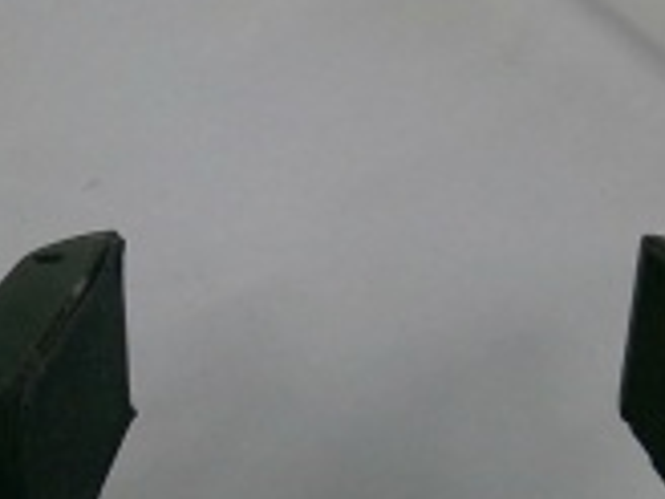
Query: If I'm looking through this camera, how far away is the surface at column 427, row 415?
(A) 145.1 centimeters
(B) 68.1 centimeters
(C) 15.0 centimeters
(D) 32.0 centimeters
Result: (C) 15.0 centimeters
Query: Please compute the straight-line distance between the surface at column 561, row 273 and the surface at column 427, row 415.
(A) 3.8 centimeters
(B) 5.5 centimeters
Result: (A) 3.8 centimeters
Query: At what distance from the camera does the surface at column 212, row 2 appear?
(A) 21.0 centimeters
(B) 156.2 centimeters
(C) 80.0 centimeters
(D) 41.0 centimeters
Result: (A) 21.0 centimeters
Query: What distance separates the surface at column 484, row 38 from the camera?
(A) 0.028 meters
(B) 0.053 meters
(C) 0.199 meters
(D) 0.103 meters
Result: (C) 0.199 meters
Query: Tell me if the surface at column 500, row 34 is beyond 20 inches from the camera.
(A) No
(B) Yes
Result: (A) No
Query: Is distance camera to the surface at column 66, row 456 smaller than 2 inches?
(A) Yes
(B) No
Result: (B) No
